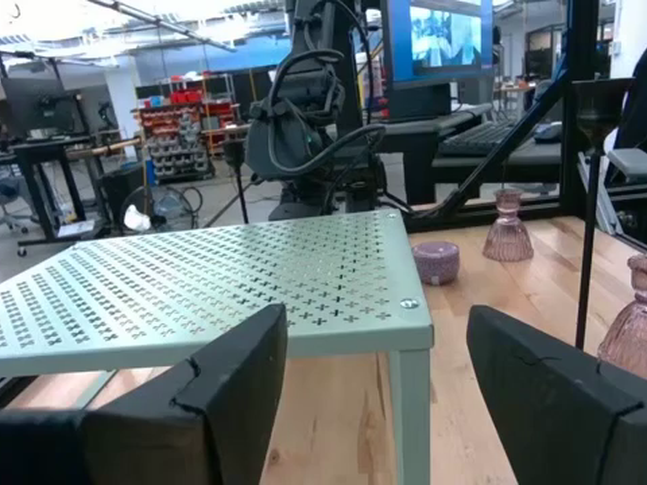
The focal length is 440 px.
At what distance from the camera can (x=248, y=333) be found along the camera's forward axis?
0.09m

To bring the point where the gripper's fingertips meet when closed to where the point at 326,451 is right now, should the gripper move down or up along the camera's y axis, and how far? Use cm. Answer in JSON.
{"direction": "down", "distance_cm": 12.2}

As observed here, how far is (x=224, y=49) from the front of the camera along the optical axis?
3.72 meters

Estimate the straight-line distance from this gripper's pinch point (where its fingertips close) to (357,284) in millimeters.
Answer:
109

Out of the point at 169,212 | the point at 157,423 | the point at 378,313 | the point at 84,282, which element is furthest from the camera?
the point at 169,212

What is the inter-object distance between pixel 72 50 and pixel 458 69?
3.66 m

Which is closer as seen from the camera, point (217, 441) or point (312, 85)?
point (217, 441)

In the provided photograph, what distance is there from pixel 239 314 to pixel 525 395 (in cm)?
15.0

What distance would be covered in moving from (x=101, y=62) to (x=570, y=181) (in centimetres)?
400.0

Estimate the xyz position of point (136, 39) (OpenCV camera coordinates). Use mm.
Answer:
(-1534, -1669, 3643)

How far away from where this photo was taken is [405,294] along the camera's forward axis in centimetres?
19.7

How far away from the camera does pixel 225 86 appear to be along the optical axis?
3685 millimetres

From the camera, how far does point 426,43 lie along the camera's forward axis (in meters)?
1.01

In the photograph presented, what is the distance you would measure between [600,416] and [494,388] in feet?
0.10

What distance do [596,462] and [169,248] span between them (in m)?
0.31

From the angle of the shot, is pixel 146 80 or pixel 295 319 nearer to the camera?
pixel 295 319

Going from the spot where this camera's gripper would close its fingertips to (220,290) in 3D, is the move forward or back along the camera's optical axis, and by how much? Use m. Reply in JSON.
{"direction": "forward", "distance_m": 0.123}

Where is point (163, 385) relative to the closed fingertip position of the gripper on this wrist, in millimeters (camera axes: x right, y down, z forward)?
(-38, 1, -42)

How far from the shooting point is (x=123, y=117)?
3.79 metres

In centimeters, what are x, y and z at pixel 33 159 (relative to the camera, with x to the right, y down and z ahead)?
(-197.9, -56.4, 303.2)

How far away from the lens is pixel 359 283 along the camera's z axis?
21.7 cm

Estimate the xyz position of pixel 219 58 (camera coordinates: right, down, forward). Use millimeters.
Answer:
(-887, -1567, 3758)

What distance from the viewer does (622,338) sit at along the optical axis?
311mm

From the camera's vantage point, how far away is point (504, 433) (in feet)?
0.28

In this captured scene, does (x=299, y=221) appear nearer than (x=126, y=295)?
No

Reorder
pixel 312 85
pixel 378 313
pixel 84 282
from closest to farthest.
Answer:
pixel 378 313
pixel 84 282
pixel 312 85

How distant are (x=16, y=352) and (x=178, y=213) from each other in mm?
3275
